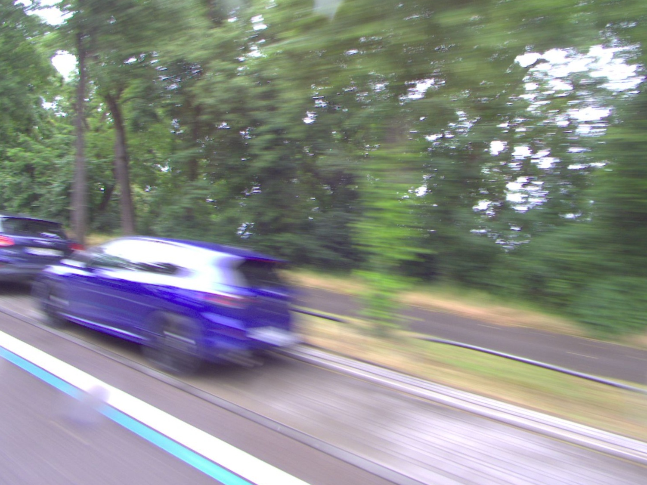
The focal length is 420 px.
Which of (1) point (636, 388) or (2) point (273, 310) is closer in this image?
(2) point (273, 310)

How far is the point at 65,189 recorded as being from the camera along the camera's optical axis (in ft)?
80.9

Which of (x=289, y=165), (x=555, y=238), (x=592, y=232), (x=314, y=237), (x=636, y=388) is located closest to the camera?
(x=636, y=388)

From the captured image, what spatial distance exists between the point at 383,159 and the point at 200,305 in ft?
13.6

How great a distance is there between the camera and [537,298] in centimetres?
1315

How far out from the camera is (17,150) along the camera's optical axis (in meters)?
29.2

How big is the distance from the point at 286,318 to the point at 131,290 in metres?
1.86

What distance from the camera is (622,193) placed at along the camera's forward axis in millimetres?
9291

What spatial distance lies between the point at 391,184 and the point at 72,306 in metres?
4.95

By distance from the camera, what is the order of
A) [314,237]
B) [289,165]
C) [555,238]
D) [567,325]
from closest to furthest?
[567,325], [555,238], [289,165], [314,237]

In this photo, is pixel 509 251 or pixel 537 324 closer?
pixel 537 324

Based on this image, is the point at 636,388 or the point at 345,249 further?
the point at 345,249

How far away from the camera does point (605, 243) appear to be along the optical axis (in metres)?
9.86

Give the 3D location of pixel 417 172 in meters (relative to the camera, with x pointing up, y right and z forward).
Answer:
(2.04, 2.87, 12.87)

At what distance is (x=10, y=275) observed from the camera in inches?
309

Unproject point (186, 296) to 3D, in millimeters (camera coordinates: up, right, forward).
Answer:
(-568, -1478, 4664)

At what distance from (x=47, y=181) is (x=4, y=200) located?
3.74 meters

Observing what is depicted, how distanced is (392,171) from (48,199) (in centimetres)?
2407

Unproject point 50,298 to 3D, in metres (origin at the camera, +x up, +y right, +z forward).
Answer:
(-0.78, -3.91, 6.26)

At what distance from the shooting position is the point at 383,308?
6932 mm

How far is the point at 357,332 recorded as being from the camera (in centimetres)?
734

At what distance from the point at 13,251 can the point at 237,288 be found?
5689mm

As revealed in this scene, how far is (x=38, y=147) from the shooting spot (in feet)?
95.1
